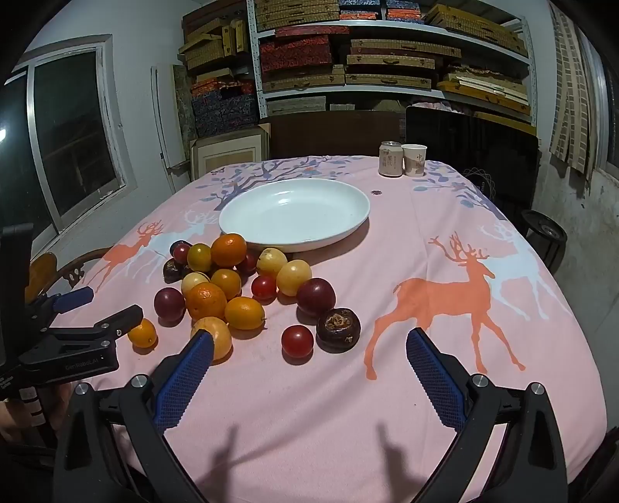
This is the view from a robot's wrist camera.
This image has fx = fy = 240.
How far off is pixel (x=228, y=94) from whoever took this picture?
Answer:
From the look of it, pixel (x=228, y=94) is 1411 millimetres from the camera.
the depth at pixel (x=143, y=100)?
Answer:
From the lens, pixel (x=143, y=100) is about 992 millimetres away.
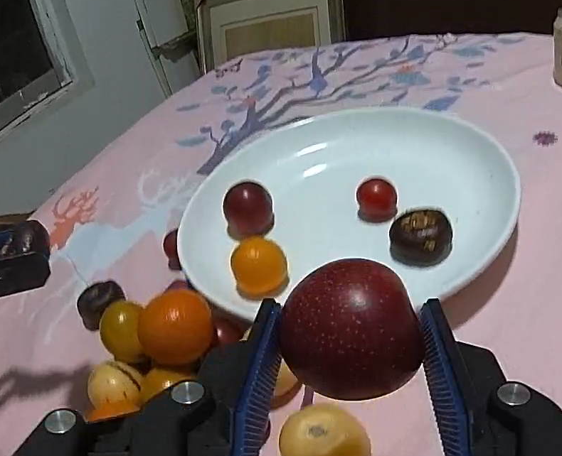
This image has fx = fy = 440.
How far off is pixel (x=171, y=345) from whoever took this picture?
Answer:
From the look of it, pixel (x=171, y=345) is 232 millimetres from the camera.
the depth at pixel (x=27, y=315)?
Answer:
From the lens, pixel (x=27, y=315) is about 365 millimetres away.
